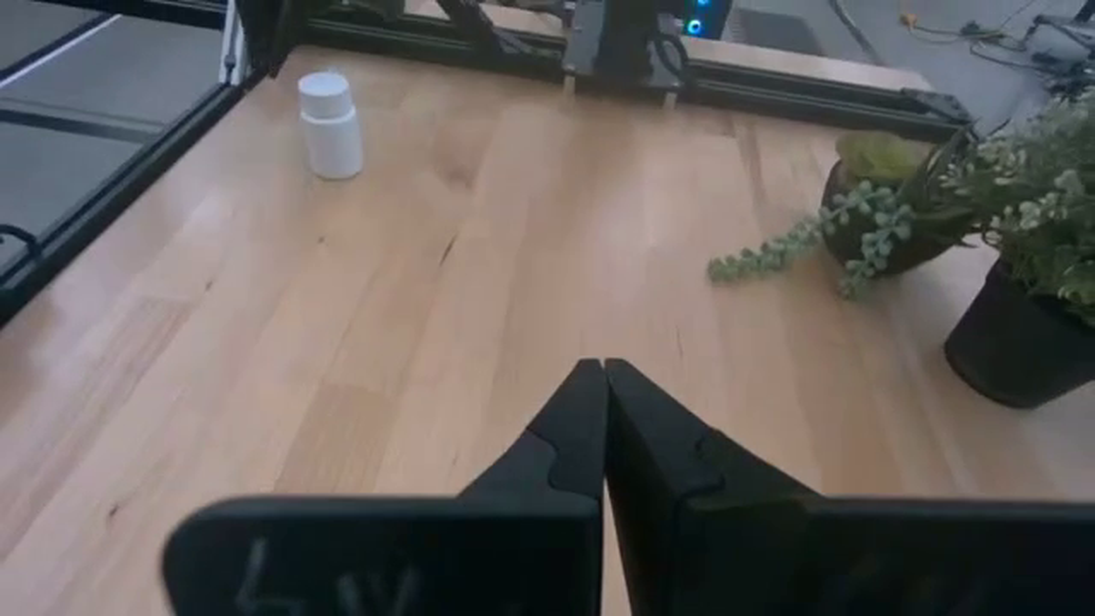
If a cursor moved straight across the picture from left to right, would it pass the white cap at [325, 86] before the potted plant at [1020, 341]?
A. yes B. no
A. yes
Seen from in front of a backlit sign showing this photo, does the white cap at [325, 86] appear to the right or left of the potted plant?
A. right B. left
B. left
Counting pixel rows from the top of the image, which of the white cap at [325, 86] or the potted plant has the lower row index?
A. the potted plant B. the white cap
B. the white cap
